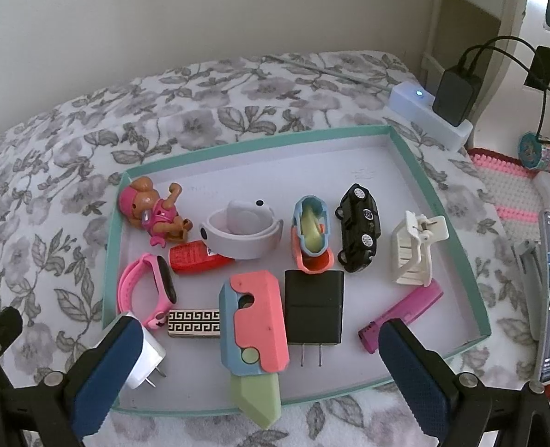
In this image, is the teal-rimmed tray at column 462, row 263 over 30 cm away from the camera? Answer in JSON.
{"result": false}
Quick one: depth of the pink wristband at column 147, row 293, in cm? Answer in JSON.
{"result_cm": 22.2}
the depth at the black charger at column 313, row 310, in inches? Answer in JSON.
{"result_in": 7.2}
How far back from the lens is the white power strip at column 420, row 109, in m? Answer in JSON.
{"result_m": 0.307}
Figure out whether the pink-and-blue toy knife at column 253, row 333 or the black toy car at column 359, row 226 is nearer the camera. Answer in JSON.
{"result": "pink-and-blue toy knife"}
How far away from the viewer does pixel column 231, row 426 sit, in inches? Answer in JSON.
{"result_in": 6.5}
